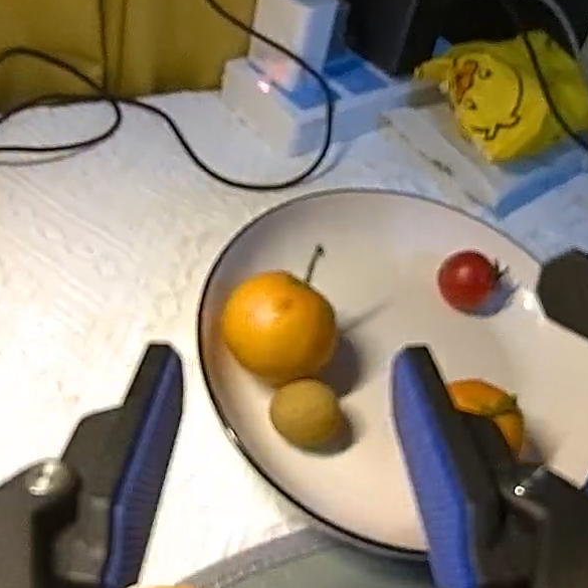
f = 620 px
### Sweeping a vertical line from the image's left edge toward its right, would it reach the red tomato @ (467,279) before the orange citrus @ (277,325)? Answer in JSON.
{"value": "no"}

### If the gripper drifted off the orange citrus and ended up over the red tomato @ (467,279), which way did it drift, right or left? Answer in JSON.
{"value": "right"}

